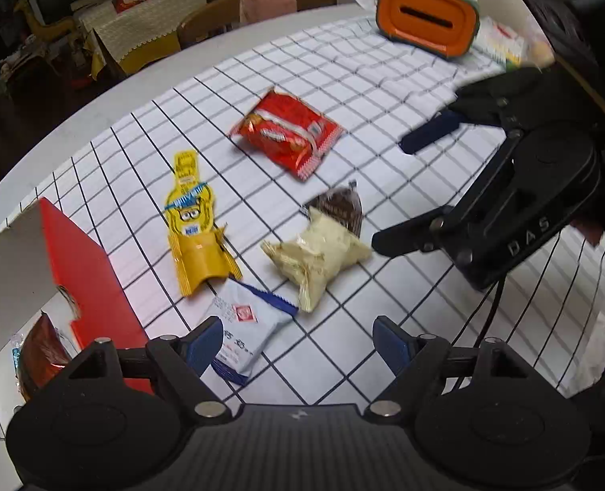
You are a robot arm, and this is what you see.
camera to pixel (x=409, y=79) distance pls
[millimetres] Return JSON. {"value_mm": 401}
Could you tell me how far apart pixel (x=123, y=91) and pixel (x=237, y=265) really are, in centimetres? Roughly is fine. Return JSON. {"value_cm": 40}
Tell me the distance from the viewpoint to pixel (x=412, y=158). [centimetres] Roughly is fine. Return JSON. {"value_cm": 32}
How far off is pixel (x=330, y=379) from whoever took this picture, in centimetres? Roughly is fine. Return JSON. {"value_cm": 22}
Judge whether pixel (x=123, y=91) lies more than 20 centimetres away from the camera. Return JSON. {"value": true}
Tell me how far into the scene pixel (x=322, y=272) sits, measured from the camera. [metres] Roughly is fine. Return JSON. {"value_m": 0.22}
